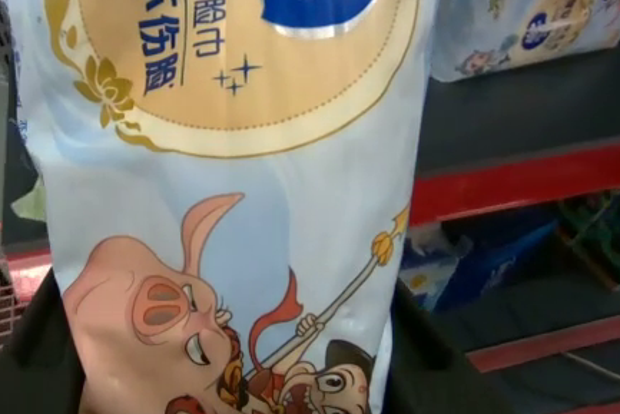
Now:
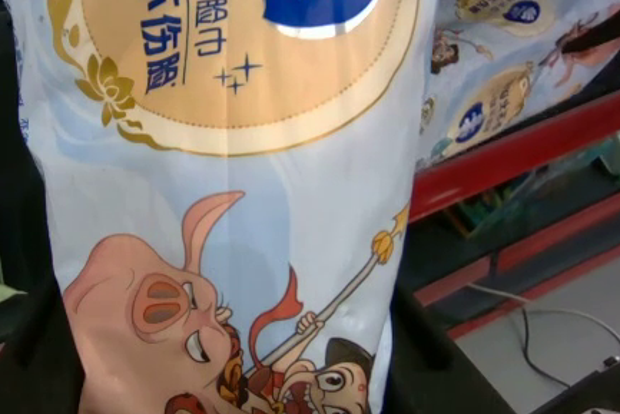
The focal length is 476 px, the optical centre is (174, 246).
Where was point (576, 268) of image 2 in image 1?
out of view
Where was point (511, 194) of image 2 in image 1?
out of view
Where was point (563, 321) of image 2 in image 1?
out of view
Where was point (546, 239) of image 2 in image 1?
out of view
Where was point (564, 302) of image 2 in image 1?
out of view
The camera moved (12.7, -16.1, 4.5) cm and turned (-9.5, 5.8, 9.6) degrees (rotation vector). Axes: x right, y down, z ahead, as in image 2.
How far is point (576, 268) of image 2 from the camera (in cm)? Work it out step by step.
Match in image 1: out of view, so can't triangulate
Depth ≈ 118.5 cm
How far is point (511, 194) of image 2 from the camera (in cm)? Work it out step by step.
Match in image 1: out of view, so can't triangulate
Depth ≈ 68.3 cm
